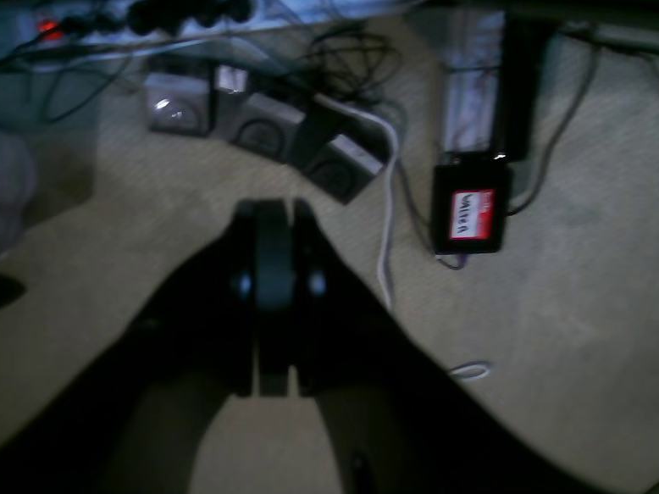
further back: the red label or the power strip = the red label
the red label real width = 6.4cm
